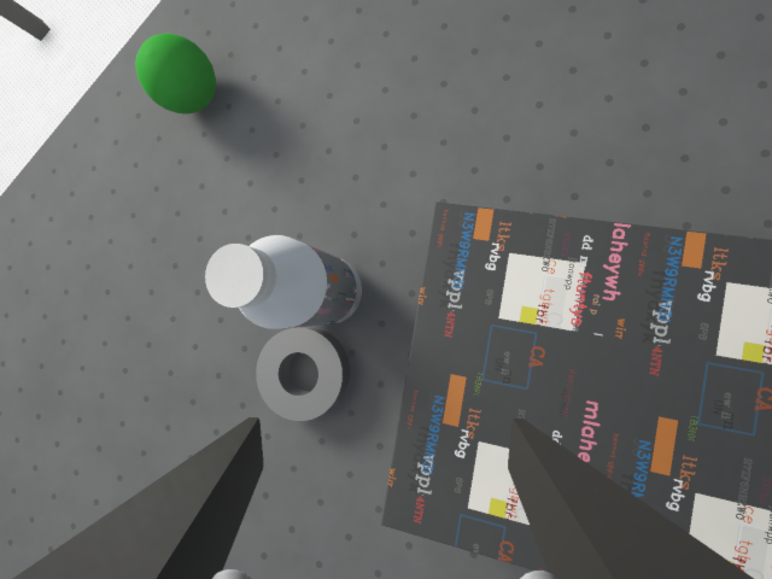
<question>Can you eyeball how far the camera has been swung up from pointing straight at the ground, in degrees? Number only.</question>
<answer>12</answer>
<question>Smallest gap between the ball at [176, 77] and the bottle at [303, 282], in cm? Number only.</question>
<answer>15.6</answer>
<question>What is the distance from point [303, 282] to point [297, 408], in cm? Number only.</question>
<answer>12.4</answer>
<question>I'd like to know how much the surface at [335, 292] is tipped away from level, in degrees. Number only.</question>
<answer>90</answer>
